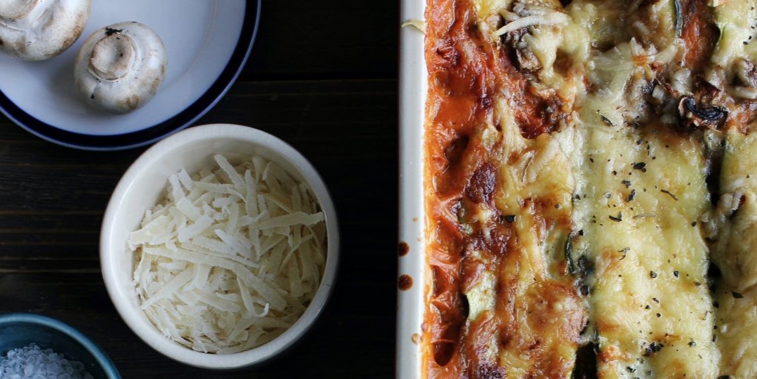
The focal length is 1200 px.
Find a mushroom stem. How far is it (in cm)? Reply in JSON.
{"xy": [112, 57], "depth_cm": 48.7}
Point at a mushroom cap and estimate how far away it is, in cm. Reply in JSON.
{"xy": [121, 66], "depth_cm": 48.4}
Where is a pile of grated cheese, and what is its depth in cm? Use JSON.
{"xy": [229, 256], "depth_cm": 47.7}
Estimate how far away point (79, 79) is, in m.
0.492
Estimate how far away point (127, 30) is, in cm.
49.1
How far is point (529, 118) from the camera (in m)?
0.439
